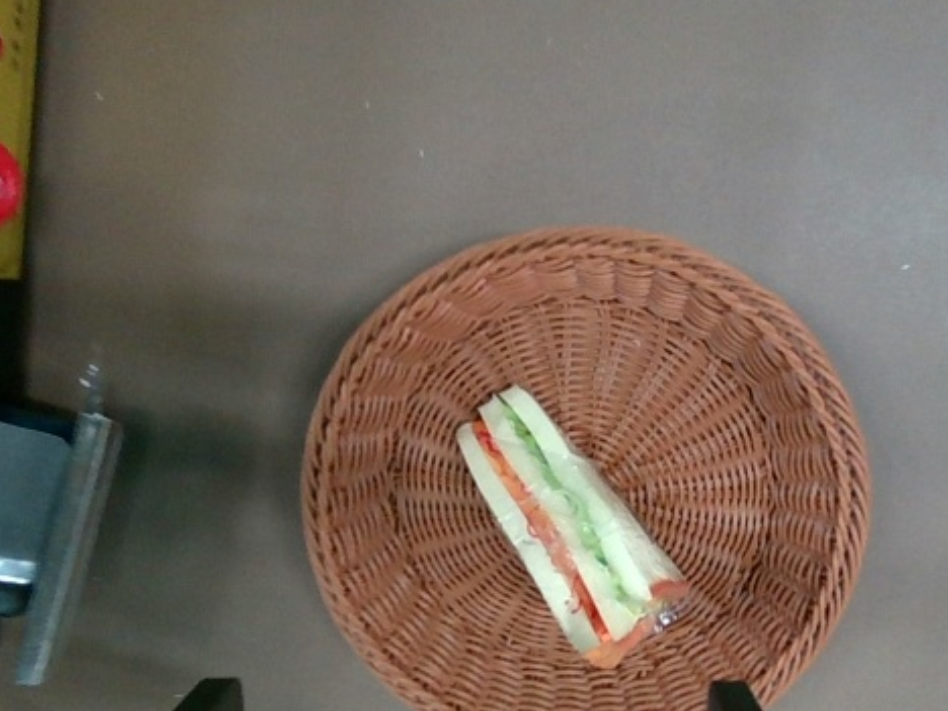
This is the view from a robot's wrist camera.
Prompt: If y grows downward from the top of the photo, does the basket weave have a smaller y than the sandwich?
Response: yes

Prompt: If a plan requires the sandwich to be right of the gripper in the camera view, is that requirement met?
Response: yes

